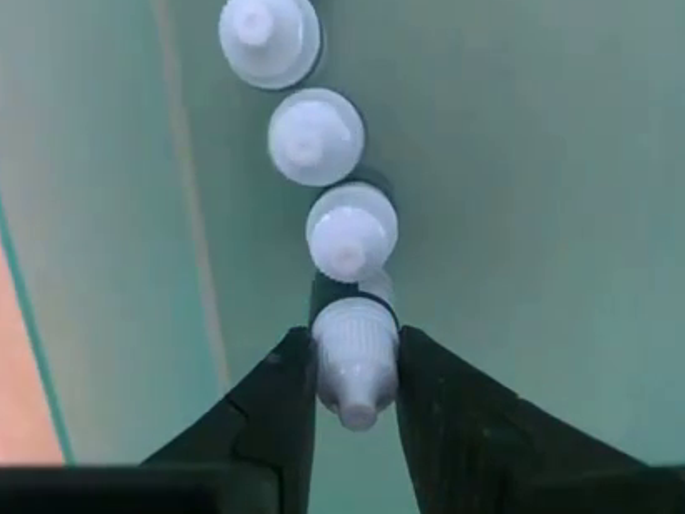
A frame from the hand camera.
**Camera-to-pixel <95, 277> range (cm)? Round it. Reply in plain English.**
I'd say 14 centimetres.

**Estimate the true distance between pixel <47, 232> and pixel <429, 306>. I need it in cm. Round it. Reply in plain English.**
~10 centimetres

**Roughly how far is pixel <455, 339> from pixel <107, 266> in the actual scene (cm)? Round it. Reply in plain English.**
Around 10 centimetres.

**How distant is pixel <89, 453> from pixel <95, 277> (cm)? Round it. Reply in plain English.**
About 6 centimetres apart.

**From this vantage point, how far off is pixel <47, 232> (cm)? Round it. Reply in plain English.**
Depth: 14 centimetres.

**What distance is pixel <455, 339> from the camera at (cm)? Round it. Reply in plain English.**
Looks like 15 centimetres.

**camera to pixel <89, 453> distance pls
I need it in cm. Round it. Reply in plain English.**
That's 16 centimetres.

